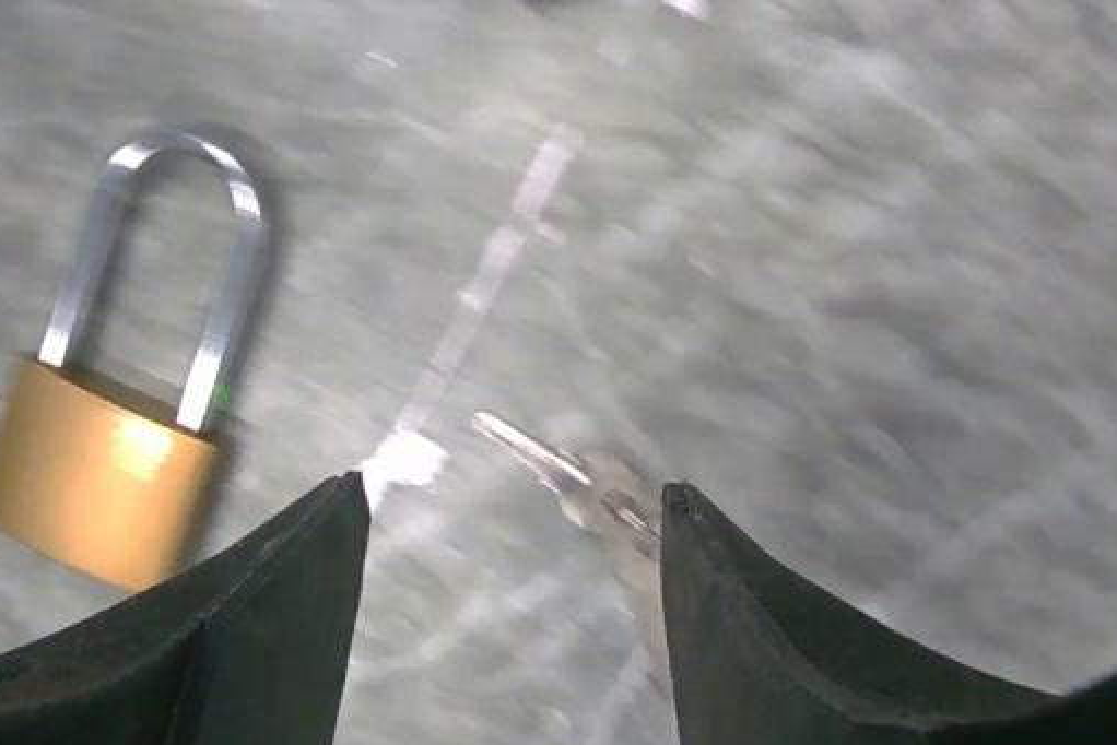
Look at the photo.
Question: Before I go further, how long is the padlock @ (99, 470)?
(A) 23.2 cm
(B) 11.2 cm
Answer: B

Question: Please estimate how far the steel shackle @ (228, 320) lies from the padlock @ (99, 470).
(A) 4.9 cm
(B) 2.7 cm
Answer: A

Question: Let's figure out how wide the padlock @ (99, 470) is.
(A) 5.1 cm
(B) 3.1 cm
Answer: A

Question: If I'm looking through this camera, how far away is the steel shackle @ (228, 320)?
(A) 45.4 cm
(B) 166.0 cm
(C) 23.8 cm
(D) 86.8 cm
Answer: C

